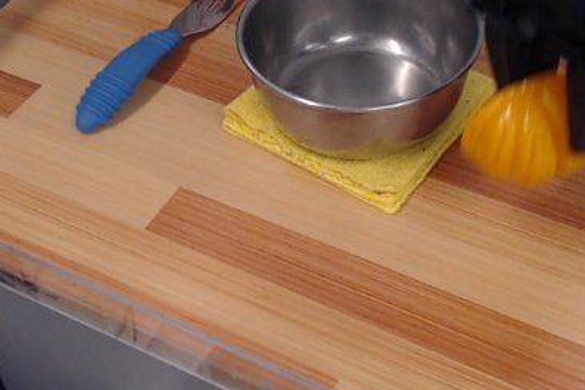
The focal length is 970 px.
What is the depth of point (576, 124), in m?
0.38
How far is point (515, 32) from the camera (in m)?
0.39
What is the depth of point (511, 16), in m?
0.39
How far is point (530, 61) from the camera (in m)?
0.40
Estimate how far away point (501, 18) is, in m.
0.39
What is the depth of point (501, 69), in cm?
40.4
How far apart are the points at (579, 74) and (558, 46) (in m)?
0.02
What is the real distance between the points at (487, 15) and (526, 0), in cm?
2.6
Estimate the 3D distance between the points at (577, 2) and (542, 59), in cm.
6.3
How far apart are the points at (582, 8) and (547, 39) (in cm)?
3.1
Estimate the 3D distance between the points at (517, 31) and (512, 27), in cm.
0.3
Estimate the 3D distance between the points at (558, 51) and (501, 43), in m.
0.02
